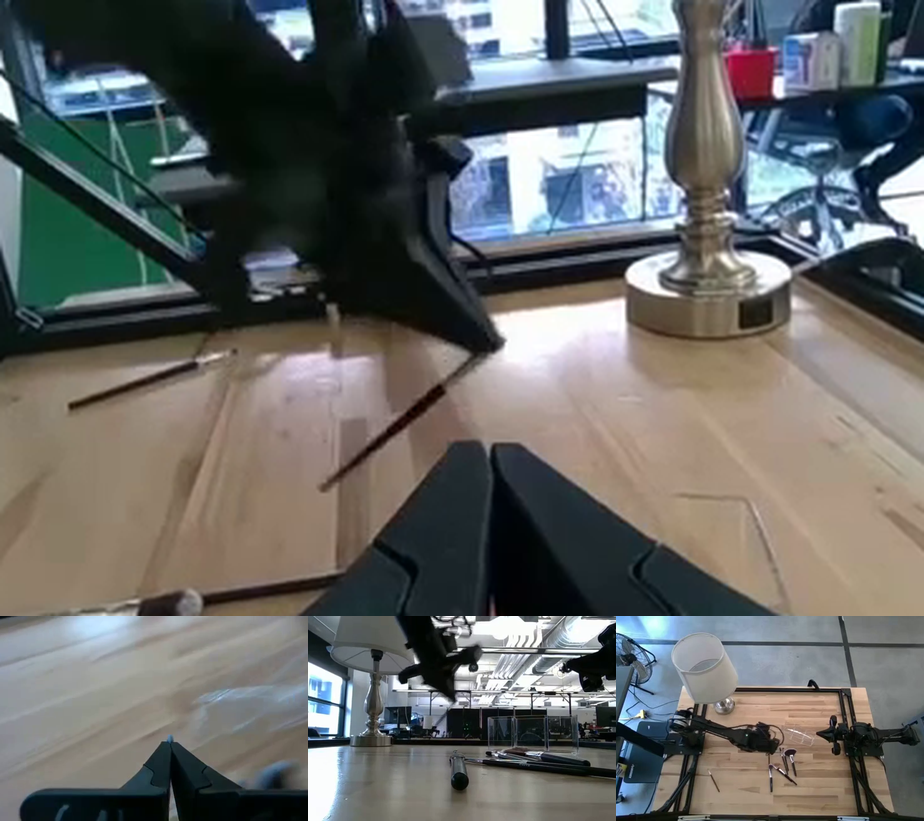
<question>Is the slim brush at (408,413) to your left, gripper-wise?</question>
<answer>yes</answer>
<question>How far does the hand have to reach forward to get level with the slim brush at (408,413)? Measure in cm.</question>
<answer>roughly 40.2 cm</answer>
